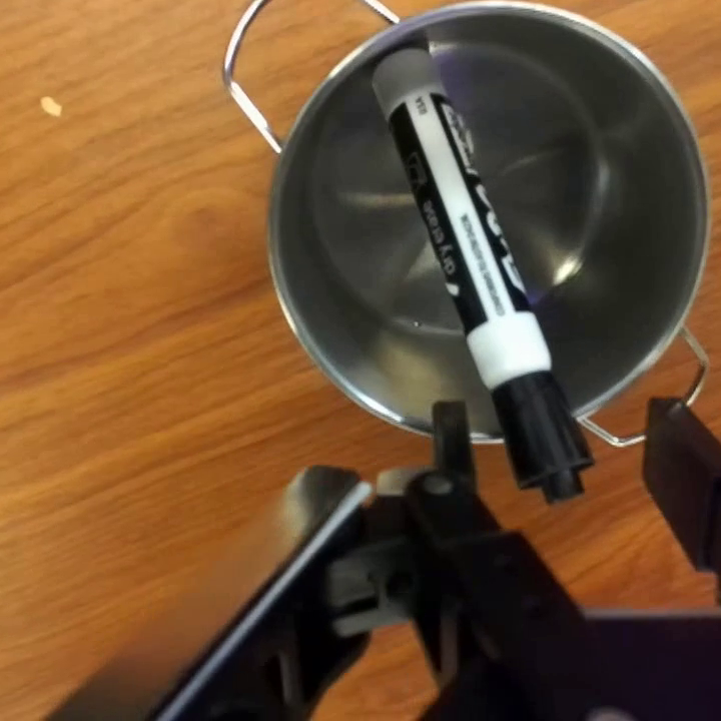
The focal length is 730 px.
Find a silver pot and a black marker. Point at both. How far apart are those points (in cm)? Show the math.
Silver pot: at (651, 180), depth ≈ 18.2 cm
Black marker: at (462, 216), depth ≈ 17.0 cm
Gap across the image ≈ 4.8 cm
Depth gap = 18.2 − 17.0 = 1.2 cm
Distance = √(gap across the image² + depth gap²) = √(4.8² + 1.2²) = 4.9 cm
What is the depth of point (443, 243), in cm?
17.2
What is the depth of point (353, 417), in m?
0.240
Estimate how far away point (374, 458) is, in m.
0.247
